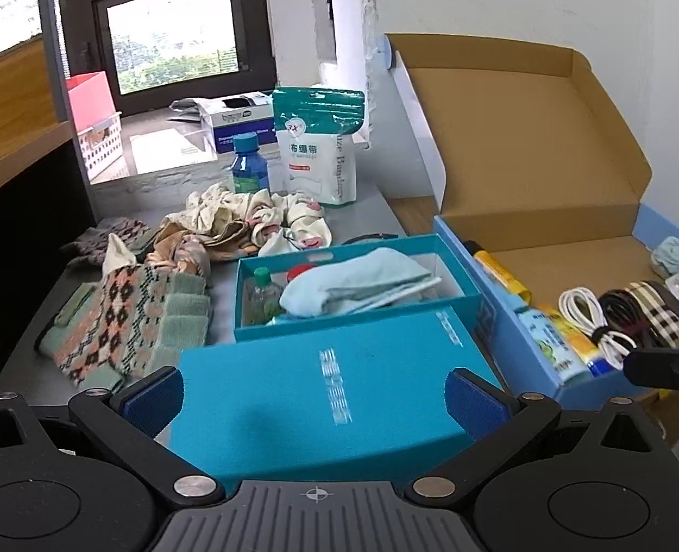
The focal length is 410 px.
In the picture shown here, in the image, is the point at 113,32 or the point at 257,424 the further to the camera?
the point at 113,32

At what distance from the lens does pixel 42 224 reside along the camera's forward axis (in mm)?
385

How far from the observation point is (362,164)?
0.576 meters

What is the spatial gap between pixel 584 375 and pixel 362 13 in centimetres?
49.7

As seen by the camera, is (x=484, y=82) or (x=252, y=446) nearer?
(x=252, y=446)

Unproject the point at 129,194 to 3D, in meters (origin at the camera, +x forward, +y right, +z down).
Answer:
(0.538, -0.311, -0.121)

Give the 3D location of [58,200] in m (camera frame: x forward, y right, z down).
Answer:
(0.420, -0.354, -0.096)

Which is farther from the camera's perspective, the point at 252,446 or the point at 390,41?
the point at 390,41

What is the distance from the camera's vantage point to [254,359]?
21.0 cm

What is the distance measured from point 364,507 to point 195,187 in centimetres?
56.7

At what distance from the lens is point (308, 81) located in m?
1.187

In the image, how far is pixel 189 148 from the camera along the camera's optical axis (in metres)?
0.625

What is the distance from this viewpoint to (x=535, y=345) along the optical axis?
0.251 metres

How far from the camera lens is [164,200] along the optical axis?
0.553 metres

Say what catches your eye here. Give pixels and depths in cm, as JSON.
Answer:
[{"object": "pale blue sock", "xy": [352, 287], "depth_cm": 26.1}, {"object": "closed teal cardboard box", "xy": [331, 398], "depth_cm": 18.7}]

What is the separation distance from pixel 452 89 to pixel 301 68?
2.773 feet

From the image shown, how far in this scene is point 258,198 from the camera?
1.380 feet

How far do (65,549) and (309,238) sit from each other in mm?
383
